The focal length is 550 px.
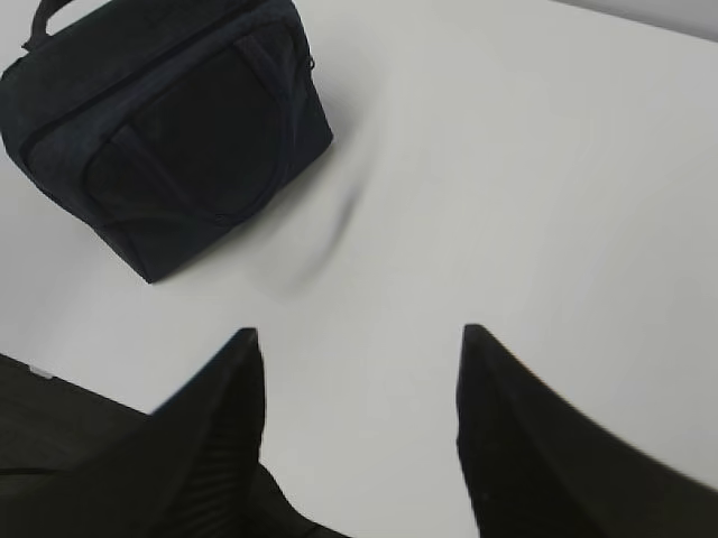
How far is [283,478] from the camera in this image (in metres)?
0.45

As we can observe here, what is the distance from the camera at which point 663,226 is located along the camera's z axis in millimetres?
522

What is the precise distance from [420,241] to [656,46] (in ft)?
1.16

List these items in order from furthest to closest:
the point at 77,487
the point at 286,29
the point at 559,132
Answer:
the point at 559,132, the point at 286,29, the point at 77,487

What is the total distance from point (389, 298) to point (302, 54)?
22.6cm

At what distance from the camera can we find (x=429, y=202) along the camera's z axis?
54.1 centimetres

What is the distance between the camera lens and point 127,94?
0.38m

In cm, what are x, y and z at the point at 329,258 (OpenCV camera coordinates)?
(-3.1, 0.9, 52.0)

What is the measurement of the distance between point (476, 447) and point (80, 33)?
1.373 ft

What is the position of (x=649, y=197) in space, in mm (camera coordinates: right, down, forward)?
(277, -49, 535)

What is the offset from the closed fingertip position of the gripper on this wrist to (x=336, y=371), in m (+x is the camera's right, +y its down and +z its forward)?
(-0.021, 0.081, 0.357)

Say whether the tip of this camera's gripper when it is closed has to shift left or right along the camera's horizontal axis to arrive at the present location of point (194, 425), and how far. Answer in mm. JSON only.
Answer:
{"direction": "left", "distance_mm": 23}

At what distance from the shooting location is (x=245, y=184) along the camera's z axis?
45.7cm

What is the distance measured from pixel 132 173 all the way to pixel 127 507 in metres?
0.36

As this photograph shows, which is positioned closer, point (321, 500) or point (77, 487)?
point (77, 487)

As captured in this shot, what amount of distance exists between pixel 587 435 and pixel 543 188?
1.624ft

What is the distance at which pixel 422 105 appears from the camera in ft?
1.92

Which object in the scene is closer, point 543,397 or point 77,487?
point 77,487

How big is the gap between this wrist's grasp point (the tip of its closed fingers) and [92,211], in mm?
343

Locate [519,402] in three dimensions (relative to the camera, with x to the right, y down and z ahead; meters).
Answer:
(0.025, 0.024, 0.086)

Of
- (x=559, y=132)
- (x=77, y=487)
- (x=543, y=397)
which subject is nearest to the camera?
(x=77, y=487)

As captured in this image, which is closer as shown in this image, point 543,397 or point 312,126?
point 543,397

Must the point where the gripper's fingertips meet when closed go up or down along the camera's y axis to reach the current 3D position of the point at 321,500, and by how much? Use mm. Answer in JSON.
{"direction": "down", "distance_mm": 174}

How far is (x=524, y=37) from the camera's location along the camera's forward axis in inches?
24.35

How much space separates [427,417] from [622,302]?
20.3 cm

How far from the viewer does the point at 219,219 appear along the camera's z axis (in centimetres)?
45.8

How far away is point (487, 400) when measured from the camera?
0.308 feet
